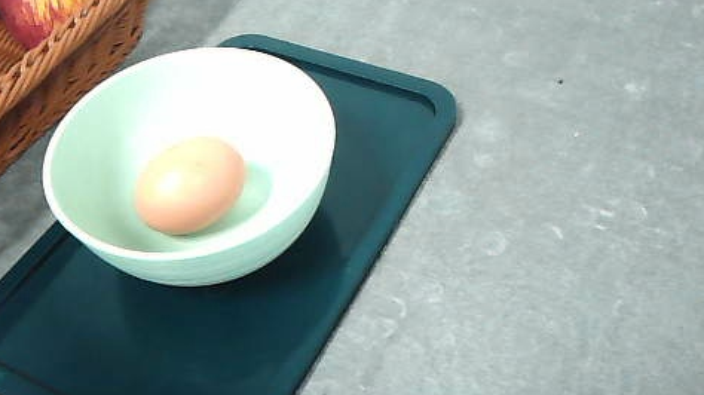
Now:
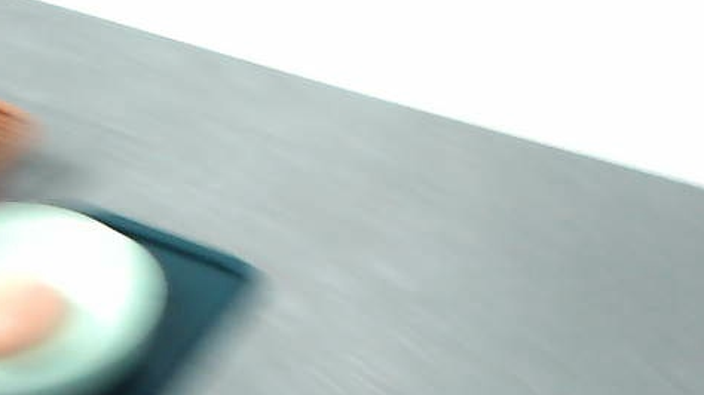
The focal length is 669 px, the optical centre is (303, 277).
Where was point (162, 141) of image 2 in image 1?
out of view
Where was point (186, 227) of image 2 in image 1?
[359, 47]
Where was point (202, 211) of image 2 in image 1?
[376, 23]
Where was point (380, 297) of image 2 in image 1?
[608, 112]
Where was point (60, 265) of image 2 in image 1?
[233, 114]
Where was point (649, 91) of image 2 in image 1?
out of view
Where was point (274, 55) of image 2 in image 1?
out of view
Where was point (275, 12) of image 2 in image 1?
out of view
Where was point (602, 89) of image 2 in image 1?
out of view
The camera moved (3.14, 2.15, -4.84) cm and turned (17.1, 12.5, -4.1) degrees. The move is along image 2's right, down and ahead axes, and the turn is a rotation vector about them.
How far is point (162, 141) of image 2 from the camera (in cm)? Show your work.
Same point in image 1: out of view, so can't triangulate
Depth by eye: about 57.7 cm
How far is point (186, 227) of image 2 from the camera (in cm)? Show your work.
Same point in image 1: (359, 47)
Lens distortion: small
With the camera's turn undone = (359, 47) rotated by (-17.1, -12.5, 4.1) degrees = (221, 254)
Parallax in x = 221 - 186 = 35 px
Pixels from centre = 221 - 303 = -82 px
Depth = (focal length * move right - pixels from centre * move ahead) / parallax = (669 * 3.14 - (-82) * (-4.84)) / 35 = (2100.66 - 396.88) / 35 = 1703.78 / 35 = 48.7 cm
